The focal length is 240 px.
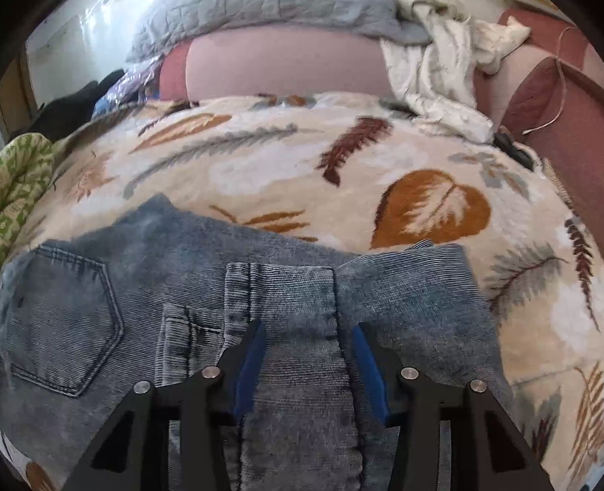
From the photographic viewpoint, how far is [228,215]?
198 mm

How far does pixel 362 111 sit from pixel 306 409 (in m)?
0.43

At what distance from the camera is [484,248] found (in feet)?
0.59

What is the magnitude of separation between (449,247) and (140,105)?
0.59 metres

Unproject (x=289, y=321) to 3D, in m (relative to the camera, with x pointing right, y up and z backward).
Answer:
(-0.006, -0.037, -0.114)

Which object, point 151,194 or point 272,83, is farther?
point 272,83

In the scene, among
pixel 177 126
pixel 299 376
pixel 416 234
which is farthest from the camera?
pixel 177 126

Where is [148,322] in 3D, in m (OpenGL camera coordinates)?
(-0.089, -0.042, -0.113)

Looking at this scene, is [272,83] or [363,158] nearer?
[363,158]

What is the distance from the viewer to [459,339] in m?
0.09

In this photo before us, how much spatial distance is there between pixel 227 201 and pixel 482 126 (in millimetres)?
454

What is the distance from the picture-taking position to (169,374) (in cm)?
9.2

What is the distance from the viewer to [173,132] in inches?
12.89

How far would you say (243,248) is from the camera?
0.14 metres

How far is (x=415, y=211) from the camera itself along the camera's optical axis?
0.674ft

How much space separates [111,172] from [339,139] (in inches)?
13.07

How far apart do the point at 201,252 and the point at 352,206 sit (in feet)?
0.43

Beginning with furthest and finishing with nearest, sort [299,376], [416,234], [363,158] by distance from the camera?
[363,158], [416,234], [299,376]

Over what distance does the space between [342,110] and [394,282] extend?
355 millimetres

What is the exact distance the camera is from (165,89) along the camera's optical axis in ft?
1.32

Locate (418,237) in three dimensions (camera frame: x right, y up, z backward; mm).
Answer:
(99, 8, -187)

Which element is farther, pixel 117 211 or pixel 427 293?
pixel 117 211

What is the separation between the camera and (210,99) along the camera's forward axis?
41.6cm
